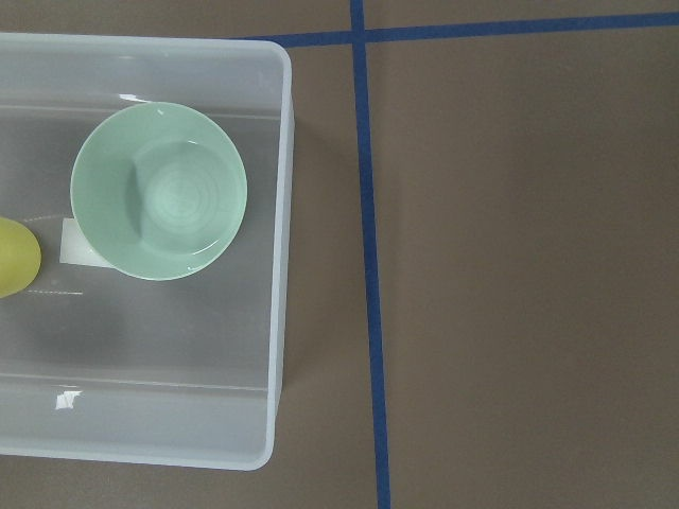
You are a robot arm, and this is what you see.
<question>Where would the cup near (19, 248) be in the camera's coordinate system (x right, y down, z forward)? Give x, y, z in m.</question>
<answer>[-0.227, -0.006, 0.349]</answer>
